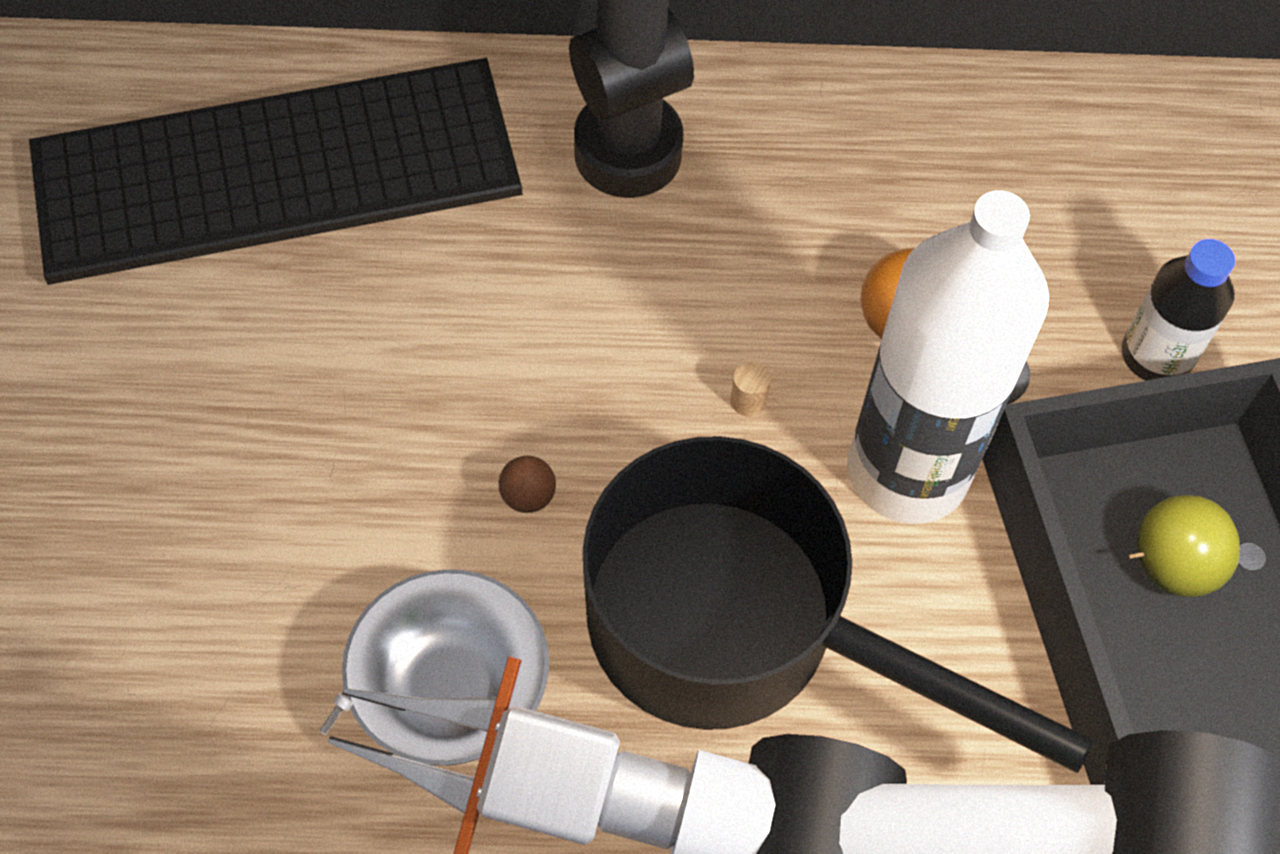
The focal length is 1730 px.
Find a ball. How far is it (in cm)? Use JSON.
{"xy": [527, 484], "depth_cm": 117.1}
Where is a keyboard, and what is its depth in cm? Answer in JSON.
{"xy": [269, 169], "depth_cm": 131.4}
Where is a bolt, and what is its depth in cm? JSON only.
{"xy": [341, 705], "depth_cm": 89.6}
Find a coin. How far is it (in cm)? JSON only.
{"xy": [1251, 557], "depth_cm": 119.7}
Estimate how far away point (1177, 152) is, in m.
1.366
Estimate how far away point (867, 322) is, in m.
1.254
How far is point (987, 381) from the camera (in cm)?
103.3
